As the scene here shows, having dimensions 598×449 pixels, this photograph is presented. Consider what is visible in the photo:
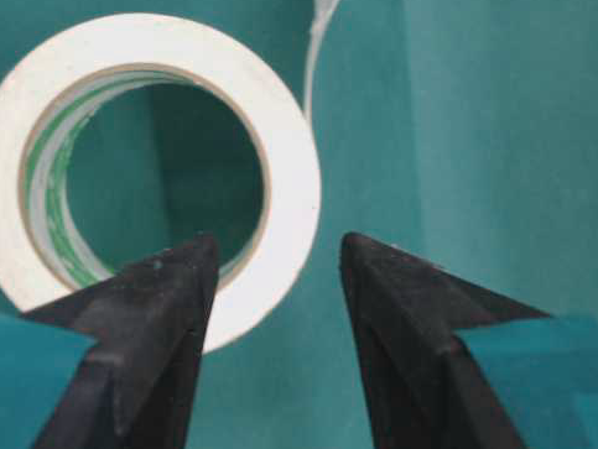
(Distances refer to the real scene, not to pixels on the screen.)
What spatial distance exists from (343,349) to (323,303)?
0.02m

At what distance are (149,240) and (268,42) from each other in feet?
0.28

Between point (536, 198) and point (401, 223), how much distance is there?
0.05 meters

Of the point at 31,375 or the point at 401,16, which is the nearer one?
the point at 31,375

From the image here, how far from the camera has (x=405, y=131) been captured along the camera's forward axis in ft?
0.97

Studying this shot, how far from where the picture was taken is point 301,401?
30.0 cm

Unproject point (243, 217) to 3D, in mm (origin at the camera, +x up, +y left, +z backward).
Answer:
(3, 21, -296)

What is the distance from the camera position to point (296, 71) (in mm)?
293

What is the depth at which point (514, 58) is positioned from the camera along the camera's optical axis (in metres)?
0.30

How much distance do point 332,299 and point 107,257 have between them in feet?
0.28

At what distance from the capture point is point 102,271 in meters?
0.29

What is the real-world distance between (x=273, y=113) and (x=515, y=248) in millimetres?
114

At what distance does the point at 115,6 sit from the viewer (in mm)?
288

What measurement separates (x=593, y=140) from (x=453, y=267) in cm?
7.1

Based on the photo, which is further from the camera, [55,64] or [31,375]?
[55,64]

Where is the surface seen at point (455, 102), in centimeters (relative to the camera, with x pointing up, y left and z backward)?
(4.6, -5.8, -29.8)

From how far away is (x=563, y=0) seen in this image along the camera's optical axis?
0.30 meters

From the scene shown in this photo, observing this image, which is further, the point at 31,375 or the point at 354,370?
the point at 354,370

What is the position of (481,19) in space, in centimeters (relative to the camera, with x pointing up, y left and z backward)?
(7.6, -6.8, -29.6)

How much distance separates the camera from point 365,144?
0.973 feet

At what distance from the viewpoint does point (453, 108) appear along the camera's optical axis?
298 millimetres
